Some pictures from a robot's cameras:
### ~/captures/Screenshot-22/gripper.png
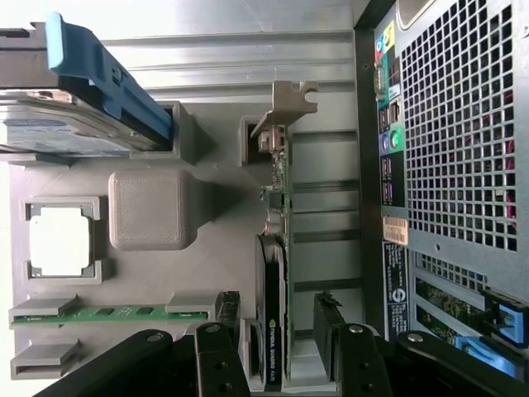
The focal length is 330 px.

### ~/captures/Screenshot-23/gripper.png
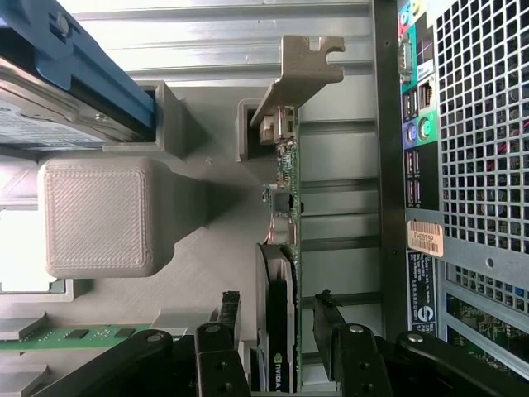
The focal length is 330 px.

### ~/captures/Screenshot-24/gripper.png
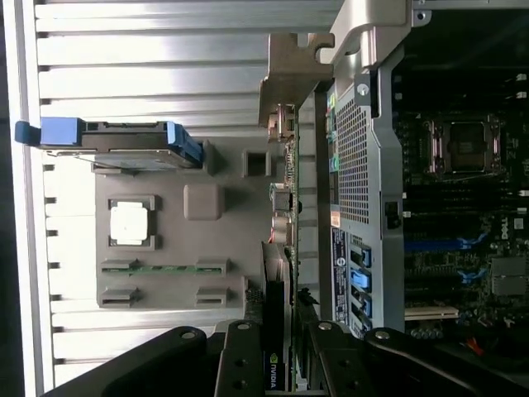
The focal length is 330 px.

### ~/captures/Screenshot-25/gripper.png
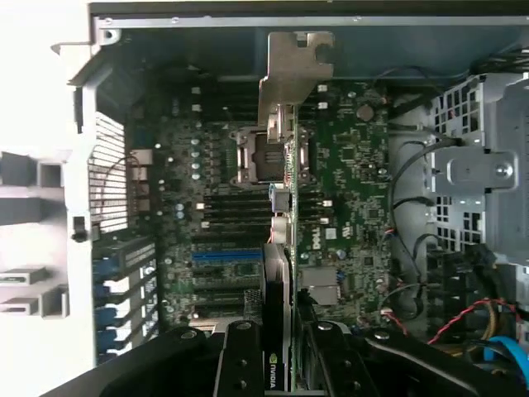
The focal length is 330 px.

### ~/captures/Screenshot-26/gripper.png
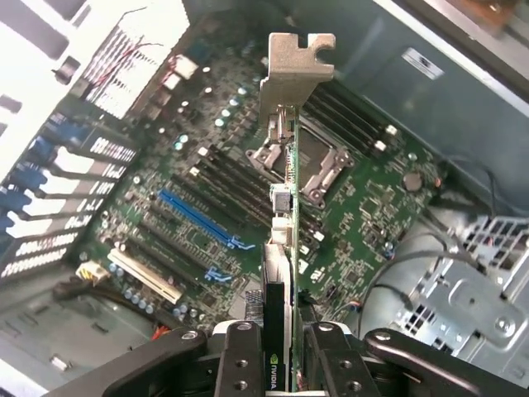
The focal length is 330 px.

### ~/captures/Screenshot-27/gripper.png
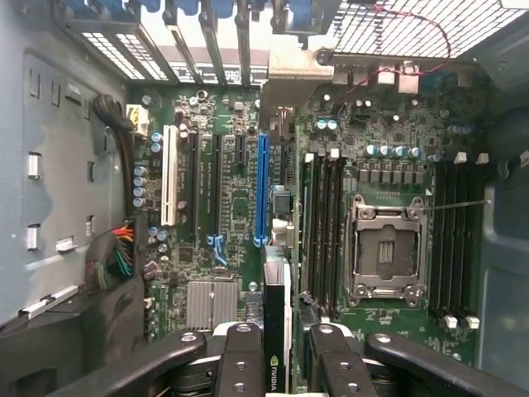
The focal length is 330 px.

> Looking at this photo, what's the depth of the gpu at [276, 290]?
5.0 inches
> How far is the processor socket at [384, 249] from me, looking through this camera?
11.7 inches
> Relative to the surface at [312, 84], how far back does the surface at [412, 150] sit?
6.7 inches
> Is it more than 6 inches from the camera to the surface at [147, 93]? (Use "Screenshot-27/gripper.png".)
yes
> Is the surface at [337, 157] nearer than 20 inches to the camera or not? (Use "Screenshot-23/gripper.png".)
yes
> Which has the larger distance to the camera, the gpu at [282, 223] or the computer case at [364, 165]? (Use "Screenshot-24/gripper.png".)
the computer case
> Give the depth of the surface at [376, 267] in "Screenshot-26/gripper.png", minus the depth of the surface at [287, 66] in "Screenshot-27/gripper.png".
9.6 inches
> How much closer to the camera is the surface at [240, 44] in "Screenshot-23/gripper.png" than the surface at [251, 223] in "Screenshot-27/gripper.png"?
3.0 inches
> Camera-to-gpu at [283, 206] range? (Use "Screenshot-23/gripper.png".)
5.8 inches
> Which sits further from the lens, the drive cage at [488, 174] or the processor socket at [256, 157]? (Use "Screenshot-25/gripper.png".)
the processor socket
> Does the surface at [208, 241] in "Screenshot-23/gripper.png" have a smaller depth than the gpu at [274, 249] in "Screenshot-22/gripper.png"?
no
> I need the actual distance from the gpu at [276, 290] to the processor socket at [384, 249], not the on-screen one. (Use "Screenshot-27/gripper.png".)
7.9 inches
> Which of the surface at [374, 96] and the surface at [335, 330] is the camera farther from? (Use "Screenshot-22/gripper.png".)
the surface at [374, 96]
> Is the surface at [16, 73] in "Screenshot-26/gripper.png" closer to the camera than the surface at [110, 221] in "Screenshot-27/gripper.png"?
no
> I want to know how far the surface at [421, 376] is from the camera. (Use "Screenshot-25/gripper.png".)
3.4 inches
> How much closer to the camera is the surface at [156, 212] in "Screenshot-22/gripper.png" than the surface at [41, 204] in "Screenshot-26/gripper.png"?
5.2 inches
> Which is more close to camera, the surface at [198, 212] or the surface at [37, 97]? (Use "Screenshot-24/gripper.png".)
the surface at [198, 212]
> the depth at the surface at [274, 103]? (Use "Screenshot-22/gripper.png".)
5.2 inches
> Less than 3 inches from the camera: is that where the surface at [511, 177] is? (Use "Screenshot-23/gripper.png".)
no
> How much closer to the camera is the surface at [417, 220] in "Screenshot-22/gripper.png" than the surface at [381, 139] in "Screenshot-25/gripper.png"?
8.1 inches
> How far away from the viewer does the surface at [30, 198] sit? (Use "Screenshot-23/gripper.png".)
8.0 inches
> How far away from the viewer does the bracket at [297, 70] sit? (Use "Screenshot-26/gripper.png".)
4.5 inches
